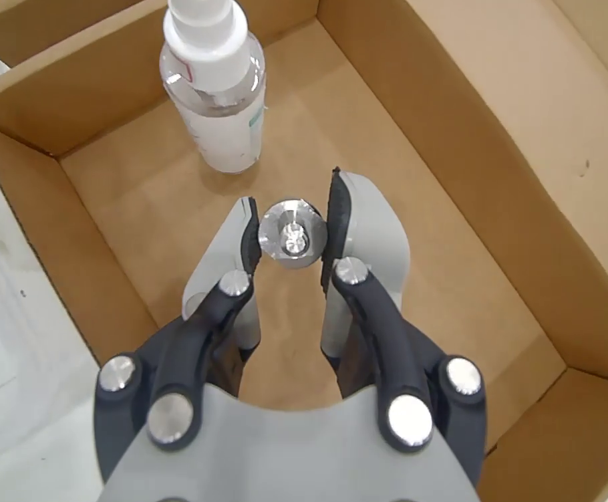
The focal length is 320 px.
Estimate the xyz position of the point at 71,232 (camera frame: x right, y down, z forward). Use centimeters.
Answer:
(-12.0, -0.9, 16.2)

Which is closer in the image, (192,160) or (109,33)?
(109,33)

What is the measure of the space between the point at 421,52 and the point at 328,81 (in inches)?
2.73

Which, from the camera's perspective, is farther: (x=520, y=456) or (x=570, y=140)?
(x=520, y=456)

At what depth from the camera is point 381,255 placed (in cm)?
10.1

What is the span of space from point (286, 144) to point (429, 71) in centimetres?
9.8

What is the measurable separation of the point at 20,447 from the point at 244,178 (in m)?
0.20

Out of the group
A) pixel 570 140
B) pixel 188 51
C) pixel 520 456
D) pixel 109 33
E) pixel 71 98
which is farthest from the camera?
pixel 520 456

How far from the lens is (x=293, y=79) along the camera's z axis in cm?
20.6

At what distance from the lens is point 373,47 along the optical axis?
0.609 feet

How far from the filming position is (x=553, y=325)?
212mm

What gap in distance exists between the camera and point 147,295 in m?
0.19

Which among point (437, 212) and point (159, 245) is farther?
point (437, 212)

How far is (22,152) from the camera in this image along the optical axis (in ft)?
0.51

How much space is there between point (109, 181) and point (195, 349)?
166mm

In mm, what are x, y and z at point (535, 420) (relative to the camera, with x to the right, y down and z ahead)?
(148, 109, 211)

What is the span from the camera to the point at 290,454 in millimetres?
59

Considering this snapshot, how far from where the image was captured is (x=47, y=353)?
7.51 inches

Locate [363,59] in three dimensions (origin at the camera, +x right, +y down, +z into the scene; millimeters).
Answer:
(40, -129, 199)

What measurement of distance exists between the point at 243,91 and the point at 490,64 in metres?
0.15

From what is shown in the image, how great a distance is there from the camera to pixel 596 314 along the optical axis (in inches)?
6.93

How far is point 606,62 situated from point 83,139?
411mm

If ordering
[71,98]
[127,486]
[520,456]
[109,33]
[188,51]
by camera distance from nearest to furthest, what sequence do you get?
[127,486]
[188,51]
[109,33]
[71,98]
[520,456]
